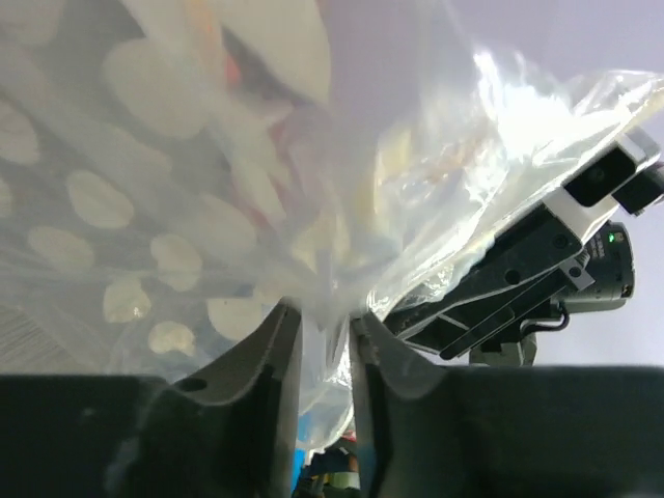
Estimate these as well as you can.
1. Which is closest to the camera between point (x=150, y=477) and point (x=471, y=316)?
point (x=150, y=477)
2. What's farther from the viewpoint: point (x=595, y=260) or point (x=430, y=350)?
point (x=595, y=260)
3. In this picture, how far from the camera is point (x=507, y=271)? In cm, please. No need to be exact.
22
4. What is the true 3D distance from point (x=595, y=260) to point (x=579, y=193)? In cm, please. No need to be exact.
8
